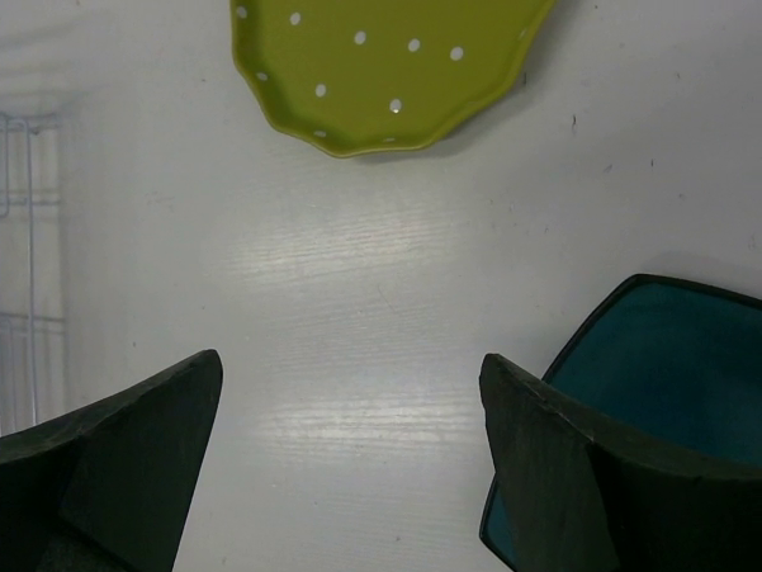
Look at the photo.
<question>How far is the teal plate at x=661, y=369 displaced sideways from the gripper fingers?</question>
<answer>14.6 cm to the right</answer>
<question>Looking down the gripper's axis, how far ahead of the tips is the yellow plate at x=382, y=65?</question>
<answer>20.7 cm</answer>
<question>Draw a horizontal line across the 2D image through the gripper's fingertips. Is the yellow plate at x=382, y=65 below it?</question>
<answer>no</answer>
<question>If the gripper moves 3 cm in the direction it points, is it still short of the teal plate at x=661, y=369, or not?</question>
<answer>yes</answer>
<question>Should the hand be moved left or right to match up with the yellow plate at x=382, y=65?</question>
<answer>right</answer>
